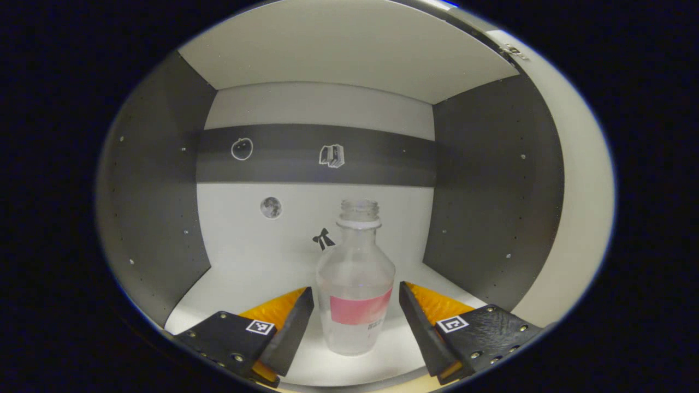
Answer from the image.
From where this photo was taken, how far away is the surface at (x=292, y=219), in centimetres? Around 30.2 centimetres.
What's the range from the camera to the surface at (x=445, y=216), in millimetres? Around 331 millimetres.
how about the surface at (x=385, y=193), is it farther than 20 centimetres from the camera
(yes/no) Yes.
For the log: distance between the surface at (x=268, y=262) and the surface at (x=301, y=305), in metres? Around 0.241 metres.
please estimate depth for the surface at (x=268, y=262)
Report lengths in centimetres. Around 30.5 centimetres.
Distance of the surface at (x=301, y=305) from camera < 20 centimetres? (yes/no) Yes.
